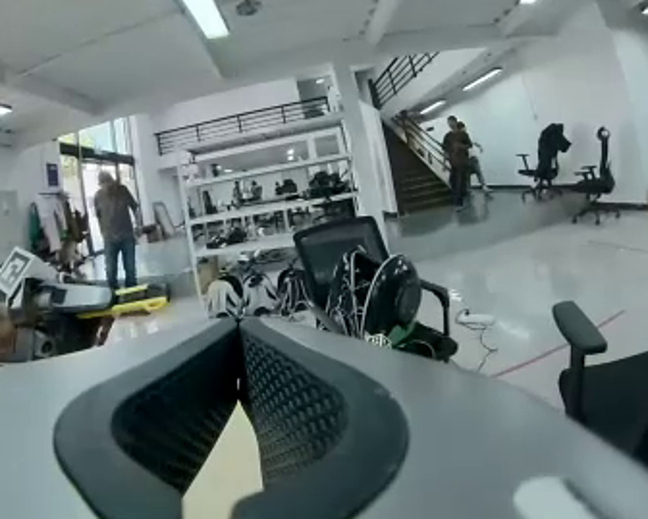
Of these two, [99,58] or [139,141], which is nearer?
[99,58]

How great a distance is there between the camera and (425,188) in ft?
16.694

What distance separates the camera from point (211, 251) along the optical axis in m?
3.021

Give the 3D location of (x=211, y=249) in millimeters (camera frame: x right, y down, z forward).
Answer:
(-1205, -69, 3026)

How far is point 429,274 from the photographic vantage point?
10.567ft

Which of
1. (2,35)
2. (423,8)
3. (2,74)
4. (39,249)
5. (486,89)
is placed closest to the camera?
(2,35)

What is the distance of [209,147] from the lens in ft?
9.631

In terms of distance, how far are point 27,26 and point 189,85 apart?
207.2cm

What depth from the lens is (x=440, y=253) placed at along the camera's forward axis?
3.688 m

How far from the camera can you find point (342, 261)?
4.467 ft

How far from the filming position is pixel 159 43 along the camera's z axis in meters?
1.930

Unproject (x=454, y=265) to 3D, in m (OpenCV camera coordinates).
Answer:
(1.437, 0.104, 3.331)

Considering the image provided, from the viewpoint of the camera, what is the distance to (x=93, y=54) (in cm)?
169.2

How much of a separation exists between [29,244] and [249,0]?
4.824m

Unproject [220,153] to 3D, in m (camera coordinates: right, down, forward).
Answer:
(-1.154, -1.193, 3.018)

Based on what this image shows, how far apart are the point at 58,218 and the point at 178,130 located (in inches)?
106.10

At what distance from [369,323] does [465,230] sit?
3.600 metres

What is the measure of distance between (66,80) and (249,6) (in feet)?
7.738

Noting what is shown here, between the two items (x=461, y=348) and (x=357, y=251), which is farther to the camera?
(x=461, y=348)

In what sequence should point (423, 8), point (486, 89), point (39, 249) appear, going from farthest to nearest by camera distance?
1. point (486, 89)
2. point (39, 249)
3. point (423, 8)

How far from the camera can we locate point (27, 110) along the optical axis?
7.242ft

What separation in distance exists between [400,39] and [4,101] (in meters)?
5.133

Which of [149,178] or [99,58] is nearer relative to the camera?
[99,58]
